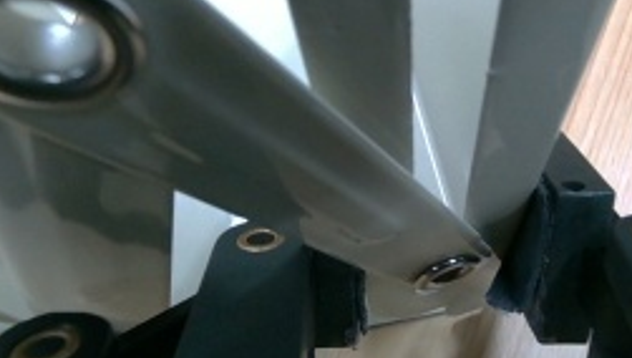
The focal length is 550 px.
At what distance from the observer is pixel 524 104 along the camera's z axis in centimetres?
5.8

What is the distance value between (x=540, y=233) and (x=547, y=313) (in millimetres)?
13

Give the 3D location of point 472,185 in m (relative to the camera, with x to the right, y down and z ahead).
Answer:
(0.021, 0.001, 0.071)

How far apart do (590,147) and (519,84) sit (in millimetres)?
80

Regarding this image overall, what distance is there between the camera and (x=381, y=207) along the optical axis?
0.066 meters

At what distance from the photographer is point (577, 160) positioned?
80mm

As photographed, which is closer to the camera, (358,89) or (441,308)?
(358,89)

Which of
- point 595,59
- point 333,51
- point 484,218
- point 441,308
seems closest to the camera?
point 333,51

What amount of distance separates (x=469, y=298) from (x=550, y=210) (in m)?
0.033

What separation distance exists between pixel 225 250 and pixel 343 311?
0.065ft

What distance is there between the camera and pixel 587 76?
132 mm

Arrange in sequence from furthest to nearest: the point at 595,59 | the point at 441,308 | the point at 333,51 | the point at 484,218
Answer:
the point at 595,59 > the point at 441,308 > the point at 484,218 > the point at 333,51

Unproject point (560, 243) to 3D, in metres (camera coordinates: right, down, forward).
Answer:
(0.035, 0.009, 0.074)

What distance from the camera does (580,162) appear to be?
0.080 meters

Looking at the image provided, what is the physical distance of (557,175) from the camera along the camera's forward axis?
7.5cm

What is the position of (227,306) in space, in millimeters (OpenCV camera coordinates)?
(-10, 15, 66)

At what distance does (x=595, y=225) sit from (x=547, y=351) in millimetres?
40

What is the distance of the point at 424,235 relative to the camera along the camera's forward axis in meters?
0.074

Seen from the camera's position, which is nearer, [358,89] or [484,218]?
[358,89]

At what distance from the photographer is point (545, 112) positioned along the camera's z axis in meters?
0.059

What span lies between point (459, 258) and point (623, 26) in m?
0.099

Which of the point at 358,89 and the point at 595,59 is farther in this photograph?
the point at 595,59

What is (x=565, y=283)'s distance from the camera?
77 millimetres
